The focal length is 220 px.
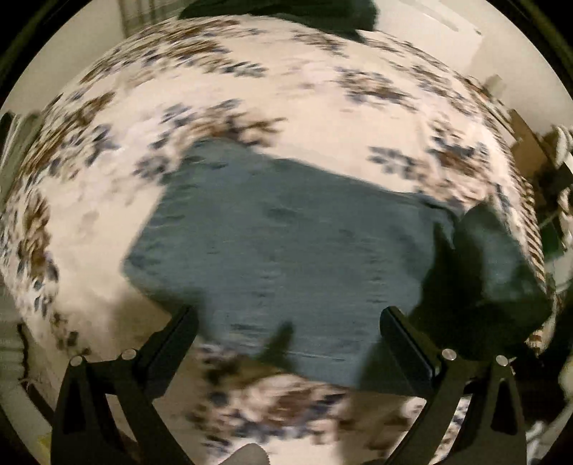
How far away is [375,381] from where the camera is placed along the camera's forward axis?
16.5 centimetres

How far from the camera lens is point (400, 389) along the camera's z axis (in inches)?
6.46

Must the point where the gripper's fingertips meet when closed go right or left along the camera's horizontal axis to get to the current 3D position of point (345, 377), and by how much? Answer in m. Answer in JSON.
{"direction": "right", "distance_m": 0.050}

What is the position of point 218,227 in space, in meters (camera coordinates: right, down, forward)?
(-0.063, -0.013, 0.190)

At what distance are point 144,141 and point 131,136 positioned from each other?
3.9cm

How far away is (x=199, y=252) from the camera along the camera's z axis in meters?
0.181

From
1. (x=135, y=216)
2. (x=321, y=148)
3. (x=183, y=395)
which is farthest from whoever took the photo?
(x=321, y=148)

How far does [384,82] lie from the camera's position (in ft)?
1.259

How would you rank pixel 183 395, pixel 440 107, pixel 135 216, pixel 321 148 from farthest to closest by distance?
pixel 440 107 > pixel 321 148 > pixel 135 216 > pixel 183 395

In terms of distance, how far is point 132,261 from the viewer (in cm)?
17.1

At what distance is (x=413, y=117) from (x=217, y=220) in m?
0.426

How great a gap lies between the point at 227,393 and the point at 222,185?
19.8 centimetres

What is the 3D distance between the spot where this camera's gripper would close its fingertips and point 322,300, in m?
0.061

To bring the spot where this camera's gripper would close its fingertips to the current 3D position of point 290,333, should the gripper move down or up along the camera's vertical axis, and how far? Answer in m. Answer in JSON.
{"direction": "down", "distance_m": 0.042}

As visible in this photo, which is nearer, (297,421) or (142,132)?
(297,421)

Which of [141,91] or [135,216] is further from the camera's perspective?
[141,91]

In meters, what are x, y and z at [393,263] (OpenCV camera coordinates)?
(0.104, 0.021, 0.198)

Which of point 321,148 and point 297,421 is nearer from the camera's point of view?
point 297,421

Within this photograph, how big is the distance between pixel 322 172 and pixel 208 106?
228 mm

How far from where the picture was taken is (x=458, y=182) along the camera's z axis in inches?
11.62

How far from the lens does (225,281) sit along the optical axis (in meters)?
0.177

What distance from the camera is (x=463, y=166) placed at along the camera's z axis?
0.319 m

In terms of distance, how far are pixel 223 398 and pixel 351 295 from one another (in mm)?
151

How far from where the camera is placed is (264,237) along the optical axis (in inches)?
7.58

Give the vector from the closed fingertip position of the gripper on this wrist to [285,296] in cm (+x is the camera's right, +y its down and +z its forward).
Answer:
(-0.3, 1.1, 4.9)

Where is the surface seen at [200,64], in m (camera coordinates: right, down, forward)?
(-0.201, -0.404, 0.344)

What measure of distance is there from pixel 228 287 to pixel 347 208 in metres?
0.136
